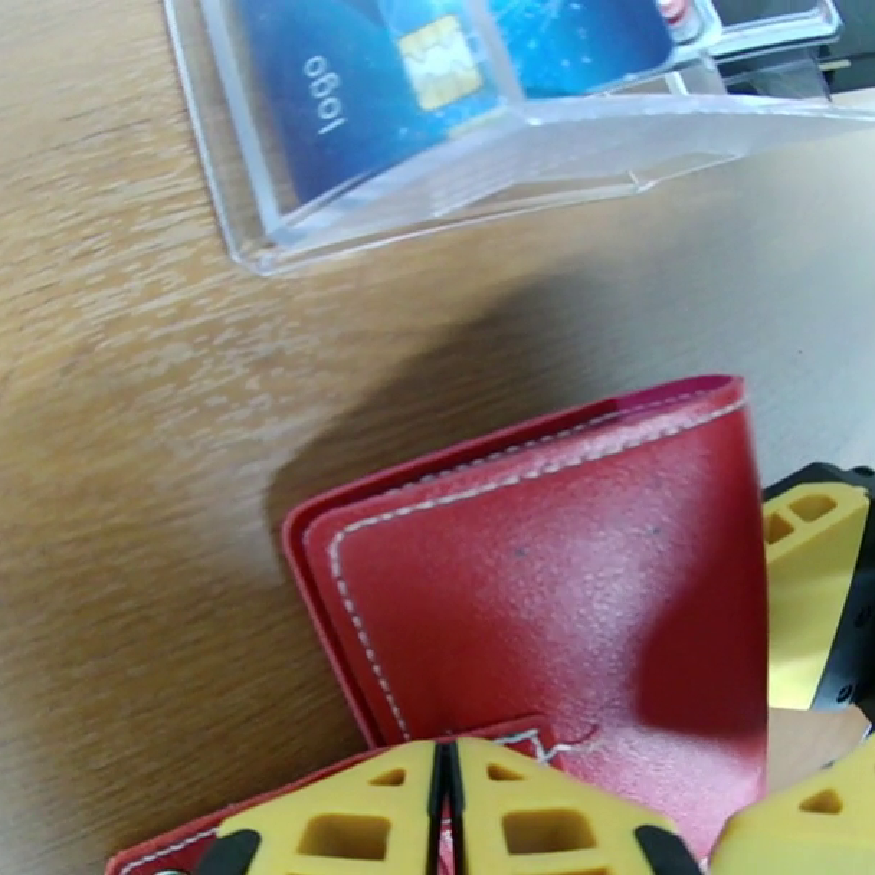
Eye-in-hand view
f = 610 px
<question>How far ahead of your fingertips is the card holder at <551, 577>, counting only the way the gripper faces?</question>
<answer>Approx. 11 mm.</answer>
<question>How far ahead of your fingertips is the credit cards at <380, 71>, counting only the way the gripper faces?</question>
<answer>Approx. 18 mm.</answer>
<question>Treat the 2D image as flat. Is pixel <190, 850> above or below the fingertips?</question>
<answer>In the 2D image, pixel <190, 850> is below the fingertips.</answer>
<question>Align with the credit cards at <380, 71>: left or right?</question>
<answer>That's left.</answer>
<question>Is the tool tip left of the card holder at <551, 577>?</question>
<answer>yes</answer>
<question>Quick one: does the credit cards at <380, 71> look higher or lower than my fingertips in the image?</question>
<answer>In the image, the credit cards at <380, 71> appears higher than the fingertips.</answer>
